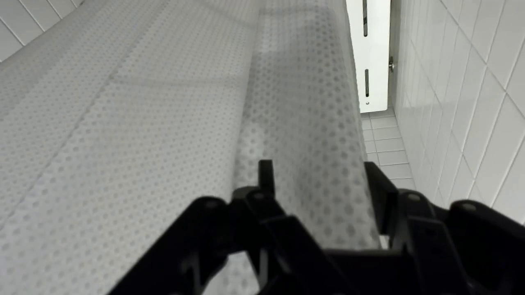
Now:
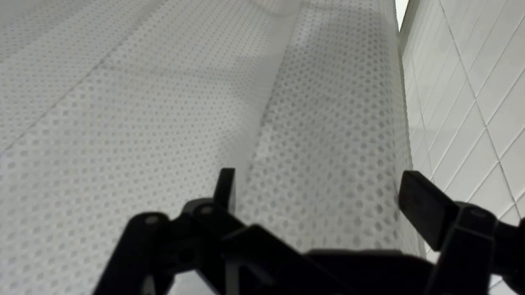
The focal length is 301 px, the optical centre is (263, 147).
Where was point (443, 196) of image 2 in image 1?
on the gripper
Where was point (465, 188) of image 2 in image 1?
[500, 160]
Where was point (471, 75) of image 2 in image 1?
[475, 40]
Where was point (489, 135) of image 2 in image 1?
[510, 99]
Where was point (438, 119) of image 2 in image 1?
[452, 93]
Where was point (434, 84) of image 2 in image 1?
[438, 58]
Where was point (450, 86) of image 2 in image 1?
[455, 56]
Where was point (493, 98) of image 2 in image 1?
[504, 60]
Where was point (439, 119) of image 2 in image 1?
[453, 92]
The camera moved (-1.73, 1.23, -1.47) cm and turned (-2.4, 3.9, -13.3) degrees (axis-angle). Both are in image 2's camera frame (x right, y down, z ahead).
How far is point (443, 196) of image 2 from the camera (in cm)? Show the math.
Same point in image 1: it moves with the camera, so can't triangulate
Estimated depth ≈ 12.9 cm
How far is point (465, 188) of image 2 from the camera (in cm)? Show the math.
Same point in image 1: (500, 160)
Lens distortion: small
Corrected for the turn = (500, 160) rotated by (2.4, -3.9, 13.3) degrees = (460, 196)
Parallax in y = 196 - 188 = 8 px, too small to triangulate
Estimated depth ≈ 54.2 cm
